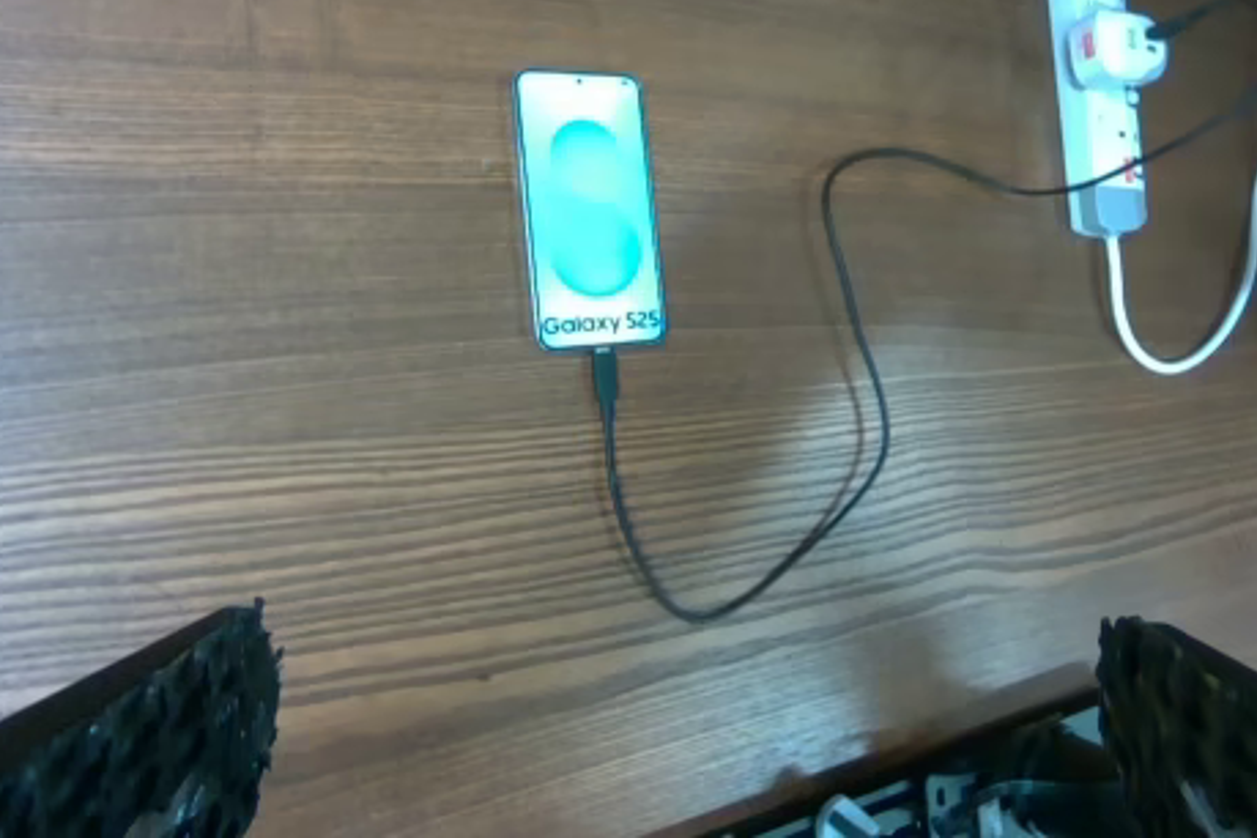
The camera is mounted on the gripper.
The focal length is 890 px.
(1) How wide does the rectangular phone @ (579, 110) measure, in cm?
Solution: 7.2
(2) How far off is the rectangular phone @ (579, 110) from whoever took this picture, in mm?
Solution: 468
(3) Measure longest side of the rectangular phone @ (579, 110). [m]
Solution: 0.144
